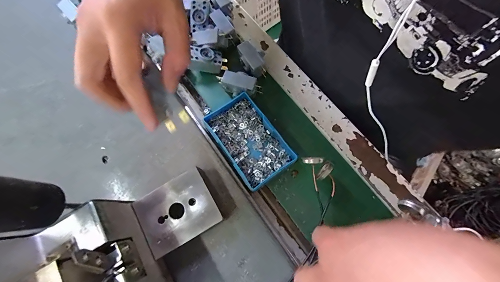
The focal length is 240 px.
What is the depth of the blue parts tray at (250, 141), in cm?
31.2
